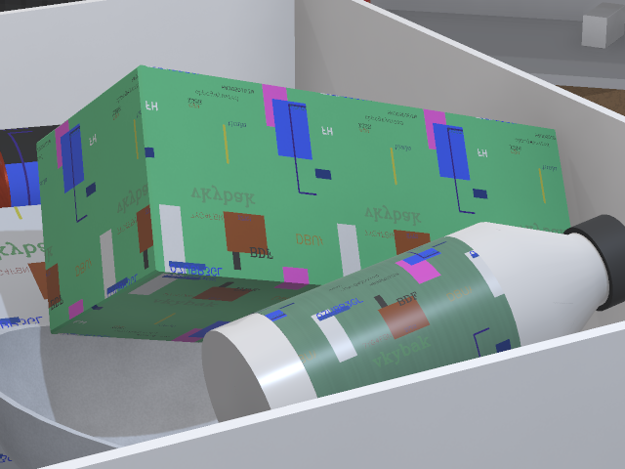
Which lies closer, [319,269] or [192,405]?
[319,269]

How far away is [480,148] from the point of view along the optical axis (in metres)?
0.691

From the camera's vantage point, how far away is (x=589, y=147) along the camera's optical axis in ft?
2.303

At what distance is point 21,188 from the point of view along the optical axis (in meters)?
0.733

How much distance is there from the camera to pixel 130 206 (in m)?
0.609

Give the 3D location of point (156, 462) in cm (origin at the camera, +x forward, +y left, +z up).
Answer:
(45.4, 3.8, -5.5)

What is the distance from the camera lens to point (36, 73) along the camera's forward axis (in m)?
0.839

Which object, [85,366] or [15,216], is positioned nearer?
[85,366]

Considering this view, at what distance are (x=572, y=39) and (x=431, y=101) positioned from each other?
1801 mm

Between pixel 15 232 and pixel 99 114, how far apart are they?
98 millimetres

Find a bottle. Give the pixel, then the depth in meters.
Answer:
(417,314), 0.581 meters

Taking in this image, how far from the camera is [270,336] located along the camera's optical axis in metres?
0.571

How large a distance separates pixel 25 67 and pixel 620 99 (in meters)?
1.825

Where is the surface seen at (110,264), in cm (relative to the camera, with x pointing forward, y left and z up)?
(61.6, 6.6, -1.0)

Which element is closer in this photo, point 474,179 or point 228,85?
point 228,85

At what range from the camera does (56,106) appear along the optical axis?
84.9cm

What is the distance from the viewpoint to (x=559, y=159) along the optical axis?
28.08 inches

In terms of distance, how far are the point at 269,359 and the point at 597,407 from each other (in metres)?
0.103
